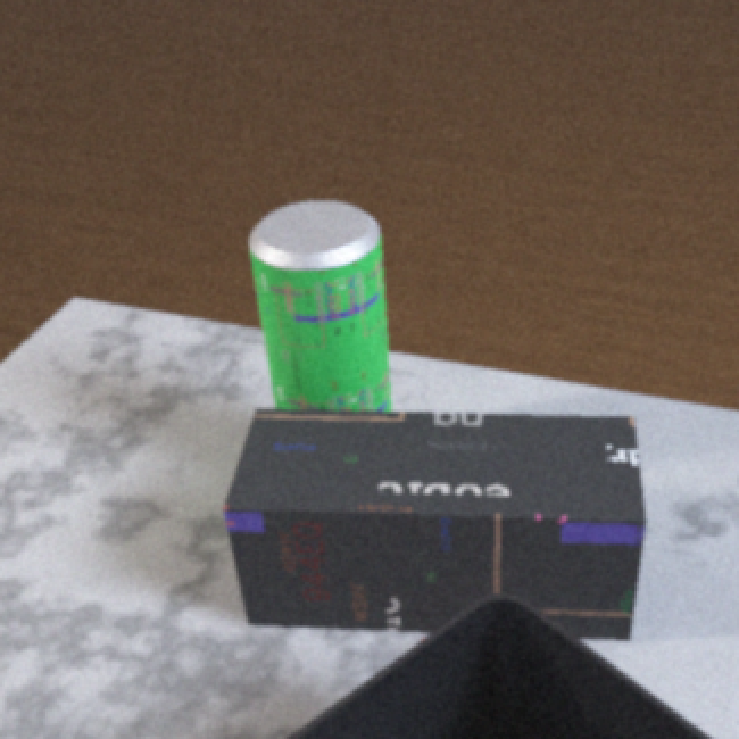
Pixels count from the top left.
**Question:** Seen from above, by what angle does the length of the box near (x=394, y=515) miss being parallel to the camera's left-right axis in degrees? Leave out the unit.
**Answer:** 7

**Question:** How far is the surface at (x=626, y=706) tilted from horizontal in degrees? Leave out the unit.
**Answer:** 90

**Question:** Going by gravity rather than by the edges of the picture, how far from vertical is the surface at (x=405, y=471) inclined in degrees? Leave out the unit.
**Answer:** 90

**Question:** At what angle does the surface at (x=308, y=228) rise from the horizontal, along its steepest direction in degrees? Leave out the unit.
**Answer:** 0

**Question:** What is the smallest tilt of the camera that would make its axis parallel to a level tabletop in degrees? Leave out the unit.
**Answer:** 35

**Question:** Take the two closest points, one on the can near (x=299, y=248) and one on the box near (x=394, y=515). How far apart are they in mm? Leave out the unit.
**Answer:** 8

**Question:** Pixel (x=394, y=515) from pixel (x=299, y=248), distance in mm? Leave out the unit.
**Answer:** 111

